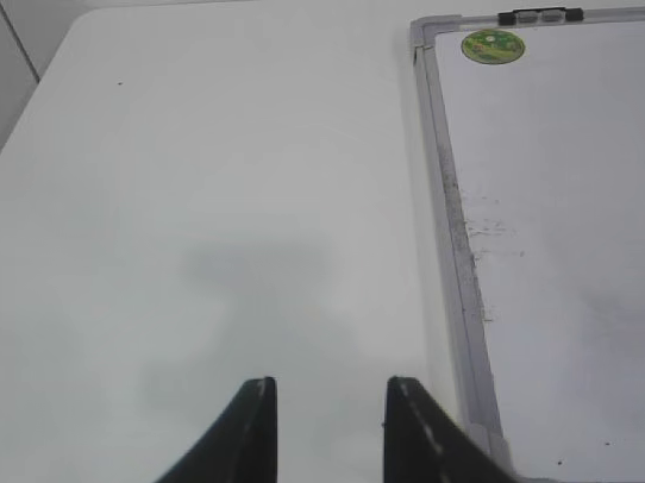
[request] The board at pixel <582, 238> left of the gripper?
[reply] no
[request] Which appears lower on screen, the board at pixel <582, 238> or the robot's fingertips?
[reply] the robot's fingertips
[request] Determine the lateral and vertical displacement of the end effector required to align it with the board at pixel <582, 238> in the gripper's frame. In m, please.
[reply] right by 0.170 m and down by 0.048 m
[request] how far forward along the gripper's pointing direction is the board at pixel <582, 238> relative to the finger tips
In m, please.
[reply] 0.275 m
